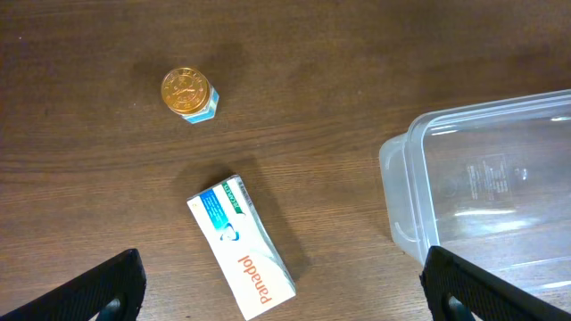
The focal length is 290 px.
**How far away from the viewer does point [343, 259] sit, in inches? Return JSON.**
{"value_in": 11.4}

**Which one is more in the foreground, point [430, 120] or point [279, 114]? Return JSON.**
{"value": "point [430, 120]"}

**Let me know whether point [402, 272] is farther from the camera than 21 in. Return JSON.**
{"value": false}

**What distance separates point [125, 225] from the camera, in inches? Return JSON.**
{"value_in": 11.2}

